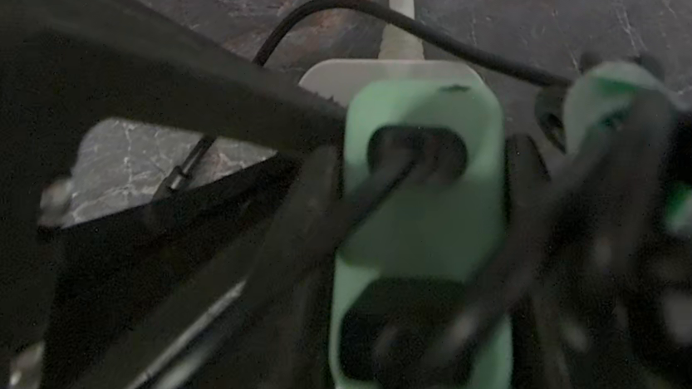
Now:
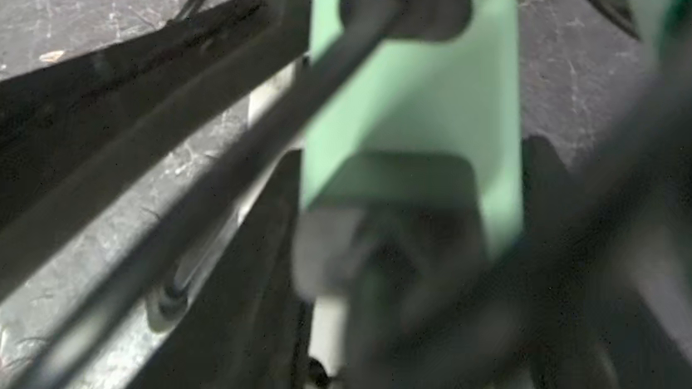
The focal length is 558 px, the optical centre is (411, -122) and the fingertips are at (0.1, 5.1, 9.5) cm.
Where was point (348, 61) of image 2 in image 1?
[371, 201]
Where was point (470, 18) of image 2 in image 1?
[465, 167]
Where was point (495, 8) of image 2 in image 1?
[485, 159]
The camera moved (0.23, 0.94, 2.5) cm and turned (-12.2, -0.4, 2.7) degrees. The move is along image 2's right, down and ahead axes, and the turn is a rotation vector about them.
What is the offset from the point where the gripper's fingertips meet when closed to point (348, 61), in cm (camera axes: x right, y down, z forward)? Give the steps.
Match in image 1: (371, 201)
Lens distortion: small, but non-square pixels can throw off triangulation
Depth ≈ 7.6 cm
Right of the camera ≈ -0.9 cm
Down from the camera ≈ 2.3 cm
Offset = (right, down, depth) − fingertips = (-0.9, 2.3, 7.6) − (0.1, 5.1, 9.5) = (-1.0, -2.8, -1.9) cm
Is that point where the fingertips would close? no
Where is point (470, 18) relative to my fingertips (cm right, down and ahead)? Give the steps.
Match in image 1: (465, 167)
Lens distortion: small, but non-square pixels can throw off triangulation
Depth ≈ 7.9 cm
Right of the camera = (x − centre x) × depth ÷ focal length = (470 − 411) × 7.9 ÷ 558 = 0.8 cm
Down from the camera = (y − centre y) × depth ÷ focal length = (18 − (-122)) × 7.9 ÷ 558 = 2.0 cm
Offset = (right, down, depth) − fingertips = (0.8, 2.0, 7.9) − (0.1, 5.1, 9.5) = (0.7, -3.1, -1.6) cm
Is that point where the fingertips would close? no
